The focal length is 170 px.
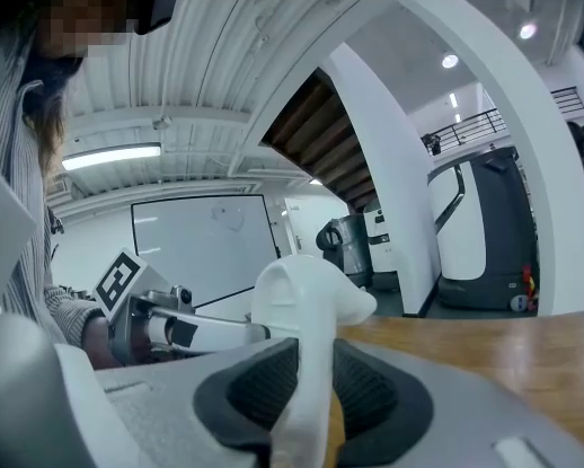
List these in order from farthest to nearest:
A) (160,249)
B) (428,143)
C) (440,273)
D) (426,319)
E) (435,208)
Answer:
1. (428,143)
2. (440,273)
3. (160,249)
4. (435,208)
5. (426,319)

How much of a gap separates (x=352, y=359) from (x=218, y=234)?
4.909ft

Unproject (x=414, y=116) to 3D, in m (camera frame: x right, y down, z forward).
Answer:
(4.345, -4.588, 4.814)

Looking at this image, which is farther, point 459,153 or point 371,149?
point 459,153

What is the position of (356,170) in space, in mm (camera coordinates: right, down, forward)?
(978, -1002, 2467)

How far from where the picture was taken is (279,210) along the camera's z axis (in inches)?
147.44

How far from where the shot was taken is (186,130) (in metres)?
1.87

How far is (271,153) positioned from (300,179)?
4.155 ft

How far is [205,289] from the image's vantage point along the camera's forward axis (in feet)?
4.04

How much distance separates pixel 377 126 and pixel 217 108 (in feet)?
5.75

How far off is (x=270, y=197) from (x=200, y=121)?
2.15 m

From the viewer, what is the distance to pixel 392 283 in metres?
1.53

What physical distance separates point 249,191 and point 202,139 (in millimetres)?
1436

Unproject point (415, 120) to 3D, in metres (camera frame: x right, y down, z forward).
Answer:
(4.387, -4.453, 4.828)

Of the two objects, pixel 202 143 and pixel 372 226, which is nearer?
pixel 372 226

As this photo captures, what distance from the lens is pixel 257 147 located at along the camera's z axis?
231.6cm

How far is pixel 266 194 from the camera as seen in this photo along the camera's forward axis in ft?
11.99

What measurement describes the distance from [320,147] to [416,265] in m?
1.94

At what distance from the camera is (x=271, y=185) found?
148.46 inches

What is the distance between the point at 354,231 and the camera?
2.16m

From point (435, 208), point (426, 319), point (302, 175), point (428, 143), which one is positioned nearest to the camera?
point (426, 319)

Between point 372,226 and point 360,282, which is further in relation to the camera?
point 360,282

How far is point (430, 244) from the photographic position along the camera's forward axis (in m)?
1.29
